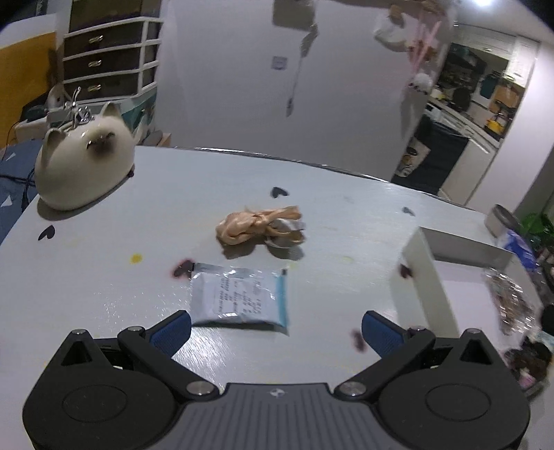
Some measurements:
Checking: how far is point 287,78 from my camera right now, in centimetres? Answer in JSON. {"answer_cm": 83.6}
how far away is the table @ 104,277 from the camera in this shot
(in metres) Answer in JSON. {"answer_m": 0.235}
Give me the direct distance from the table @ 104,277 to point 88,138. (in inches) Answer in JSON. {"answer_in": 7.5}
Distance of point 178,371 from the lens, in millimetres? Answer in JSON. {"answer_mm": 65}
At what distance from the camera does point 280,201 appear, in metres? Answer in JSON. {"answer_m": 0.382}
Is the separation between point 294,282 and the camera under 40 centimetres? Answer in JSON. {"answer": true}
